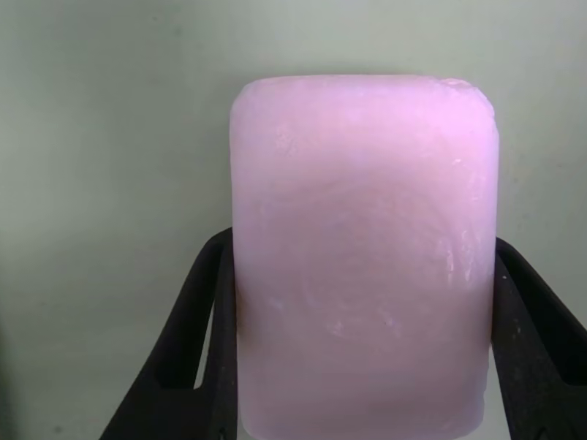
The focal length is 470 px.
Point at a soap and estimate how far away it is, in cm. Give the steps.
Pixel: (365, 149)
Endpoints: (235, 262), (493, 262)
Span in the image = 493 - 235 = 258 px
Actual span ≈ 6.5 cm
Distance = focal length × actual span / span in the image = 470 × 6.5 / 258 = 11.8 cm
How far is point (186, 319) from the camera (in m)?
0.101
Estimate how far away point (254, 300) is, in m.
0.118
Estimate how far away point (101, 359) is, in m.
0.145
